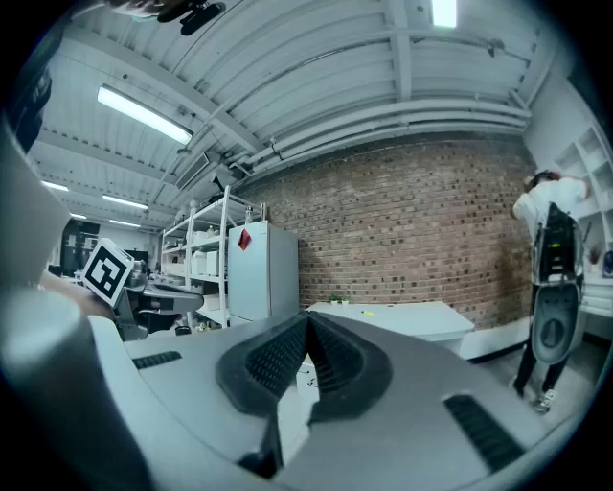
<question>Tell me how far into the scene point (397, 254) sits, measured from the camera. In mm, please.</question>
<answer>~1214 mm</answer>
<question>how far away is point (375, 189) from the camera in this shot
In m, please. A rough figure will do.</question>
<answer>~1.35 m</answer>
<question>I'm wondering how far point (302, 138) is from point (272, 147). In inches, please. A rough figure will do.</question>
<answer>~14 in</answer>
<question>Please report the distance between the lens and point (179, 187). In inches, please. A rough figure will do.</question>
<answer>~82 in</answer>
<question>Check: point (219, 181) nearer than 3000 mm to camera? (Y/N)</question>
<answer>Y</answer>
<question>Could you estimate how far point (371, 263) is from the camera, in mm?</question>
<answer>~1309 mm</answer>
